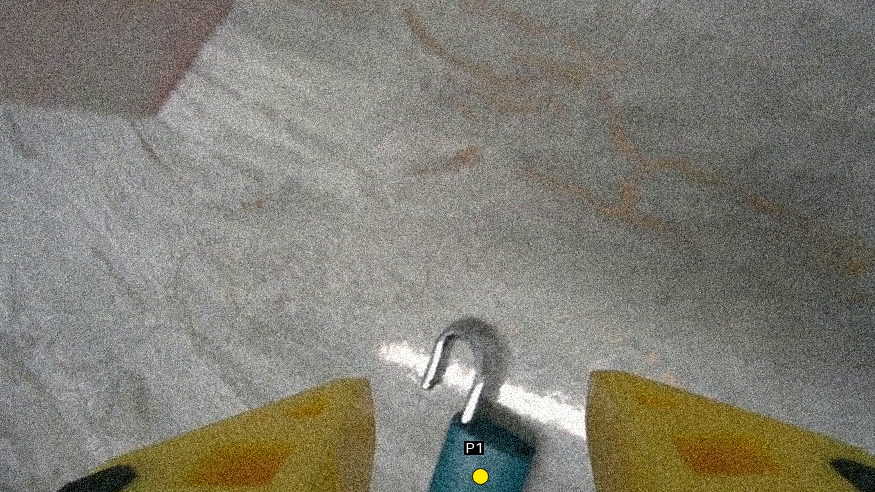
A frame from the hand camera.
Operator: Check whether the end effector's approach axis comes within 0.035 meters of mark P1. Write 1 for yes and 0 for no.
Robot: 0
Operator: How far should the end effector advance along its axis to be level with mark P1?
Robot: 0.04 meters
